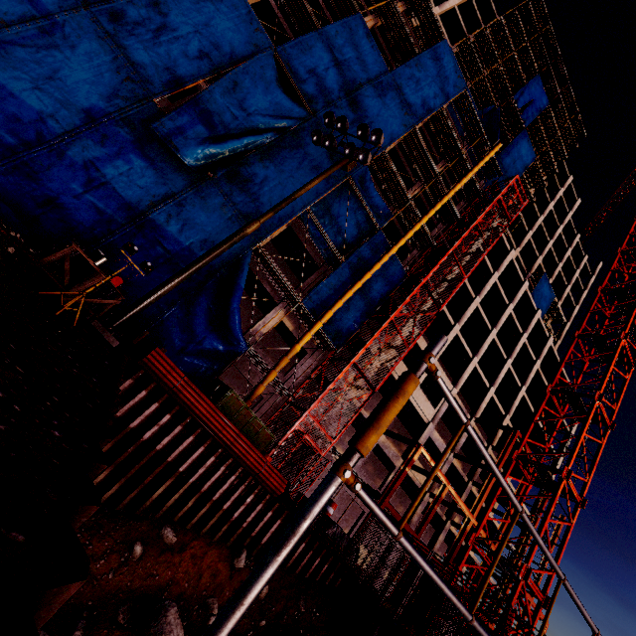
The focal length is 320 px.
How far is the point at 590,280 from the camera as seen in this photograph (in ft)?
169

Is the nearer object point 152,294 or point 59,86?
point 152,294

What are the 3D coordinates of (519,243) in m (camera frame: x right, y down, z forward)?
(26.22, -9.65, 41.44)

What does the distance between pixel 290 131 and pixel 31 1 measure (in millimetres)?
11595

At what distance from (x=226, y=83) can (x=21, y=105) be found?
28.7 feet

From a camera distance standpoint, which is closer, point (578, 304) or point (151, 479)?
point (151, 479)

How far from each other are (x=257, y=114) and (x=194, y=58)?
3770 mm

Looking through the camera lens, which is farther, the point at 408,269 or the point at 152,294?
the point at 408,269

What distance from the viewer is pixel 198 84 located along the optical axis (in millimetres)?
17516

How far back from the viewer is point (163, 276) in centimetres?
1498

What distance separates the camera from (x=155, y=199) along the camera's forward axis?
14875 mm

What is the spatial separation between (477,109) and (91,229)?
4272cm

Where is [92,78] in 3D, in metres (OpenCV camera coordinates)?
(-9.73, -10.37, 13.74)

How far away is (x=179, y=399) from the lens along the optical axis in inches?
390

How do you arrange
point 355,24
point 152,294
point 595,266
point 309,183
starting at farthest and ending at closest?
point 595,266 → point 355,24 → point 309,183 → point 152,294

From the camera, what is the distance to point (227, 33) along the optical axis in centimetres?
1670

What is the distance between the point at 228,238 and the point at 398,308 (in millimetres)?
13572

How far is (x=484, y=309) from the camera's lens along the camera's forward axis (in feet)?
116

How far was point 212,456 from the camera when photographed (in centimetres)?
1010

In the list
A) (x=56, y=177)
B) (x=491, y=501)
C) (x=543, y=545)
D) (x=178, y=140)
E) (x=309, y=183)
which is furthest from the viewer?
(x=491, y=501)

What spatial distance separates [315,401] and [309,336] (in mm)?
3662

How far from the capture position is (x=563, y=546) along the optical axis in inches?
594

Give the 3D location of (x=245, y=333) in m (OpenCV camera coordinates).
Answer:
(-4.25, 0.91, 18.77)
